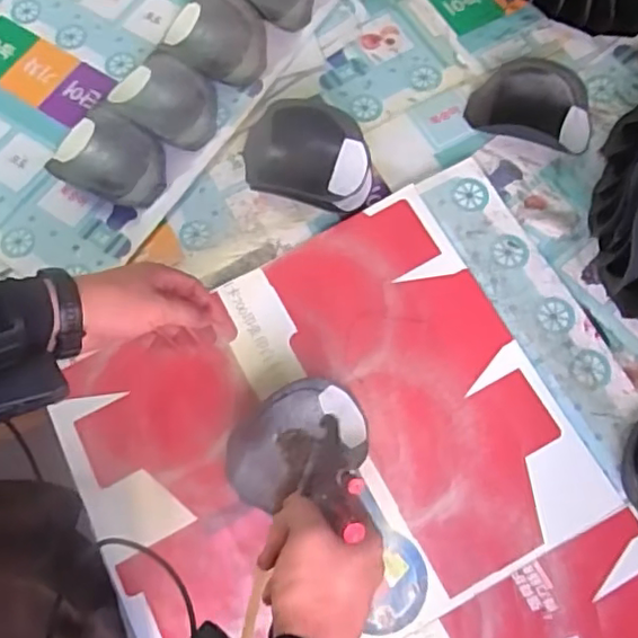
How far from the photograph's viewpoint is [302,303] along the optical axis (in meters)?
0.736

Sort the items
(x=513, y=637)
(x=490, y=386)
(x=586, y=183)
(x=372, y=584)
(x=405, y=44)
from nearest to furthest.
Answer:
(x=372, y=584) < (x=513, y=637) < (x=490, y=386) < (x=586, y=183) < (x=405, y=44)

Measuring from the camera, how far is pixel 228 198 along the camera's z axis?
794mm

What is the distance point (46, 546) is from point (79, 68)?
602 millimetres

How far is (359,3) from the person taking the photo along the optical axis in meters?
0.899

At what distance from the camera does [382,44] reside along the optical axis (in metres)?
0.875

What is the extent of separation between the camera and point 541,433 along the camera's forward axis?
0.670m

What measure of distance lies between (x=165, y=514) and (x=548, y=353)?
424 mm

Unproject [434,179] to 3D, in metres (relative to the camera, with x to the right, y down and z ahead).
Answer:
(0.134, -0.162, 0.774)

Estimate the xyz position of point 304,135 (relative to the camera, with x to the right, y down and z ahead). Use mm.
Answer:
(-16, -208, 756)

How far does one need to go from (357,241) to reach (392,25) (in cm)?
33.2

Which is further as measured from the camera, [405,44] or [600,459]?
[405,44]

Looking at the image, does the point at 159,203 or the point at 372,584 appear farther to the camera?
the point at 159,203

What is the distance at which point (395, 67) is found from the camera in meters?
0.856

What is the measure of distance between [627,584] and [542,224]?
0.379m

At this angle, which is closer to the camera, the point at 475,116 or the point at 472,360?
the point at 472,360

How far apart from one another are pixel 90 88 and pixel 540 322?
62.4 centimetres

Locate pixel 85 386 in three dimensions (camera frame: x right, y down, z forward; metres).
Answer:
(-0.249, 0.071, 0.710)

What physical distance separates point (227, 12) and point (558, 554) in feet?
2.414

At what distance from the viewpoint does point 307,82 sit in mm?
856

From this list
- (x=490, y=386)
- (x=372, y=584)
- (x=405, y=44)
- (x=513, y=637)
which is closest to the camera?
(x=372, y=584)

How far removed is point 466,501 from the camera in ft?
2.149

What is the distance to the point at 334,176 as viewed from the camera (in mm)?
753
